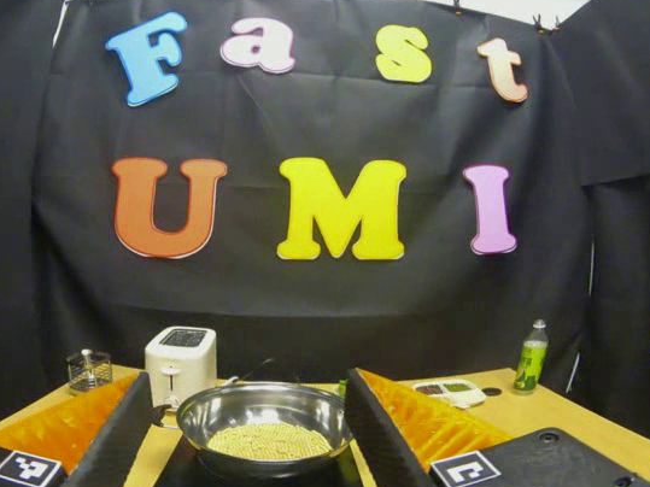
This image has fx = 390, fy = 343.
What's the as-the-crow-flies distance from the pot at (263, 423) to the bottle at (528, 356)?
Around 56.1 centimetres
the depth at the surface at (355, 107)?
Around 102.3 centimetres
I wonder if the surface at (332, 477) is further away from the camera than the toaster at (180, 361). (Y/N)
N
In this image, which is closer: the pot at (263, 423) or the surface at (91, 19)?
The pot at (263, 423)
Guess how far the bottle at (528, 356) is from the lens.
Around 72.1 centimetres
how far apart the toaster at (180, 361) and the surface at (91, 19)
Around 122.6 centimetres
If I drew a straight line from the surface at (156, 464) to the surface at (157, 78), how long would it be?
Around 107.9 centimetres
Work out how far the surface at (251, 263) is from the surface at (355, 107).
Around 56.5 centimetres
